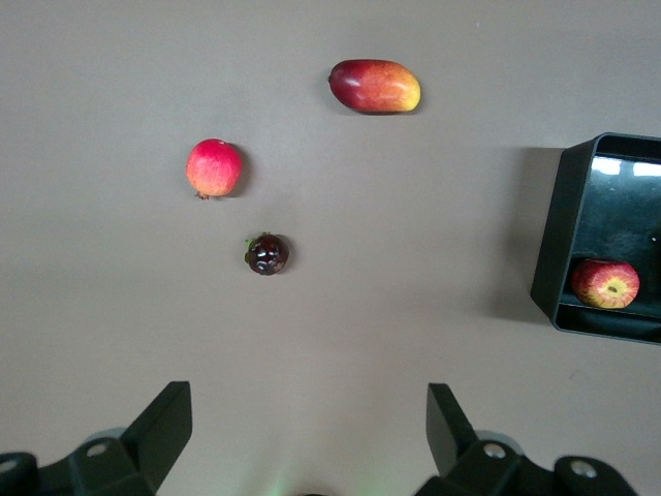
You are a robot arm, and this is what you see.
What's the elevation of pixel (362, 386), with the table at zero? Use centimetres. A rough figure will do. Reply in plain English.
Relative to the table, the height of pixel (362, 386) is 0 cm.
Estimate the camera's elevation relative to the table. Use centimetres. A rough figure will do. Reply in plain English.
The lens's height over the table is 60 cm.
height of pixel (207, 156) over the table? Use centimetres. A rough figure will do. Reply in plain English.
Relative to the table, the height of pixel (207, 156) is 6 cm.
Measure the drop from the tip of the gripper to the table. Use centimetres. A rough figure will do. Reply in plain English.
The fingertips are 45 cm off the table.
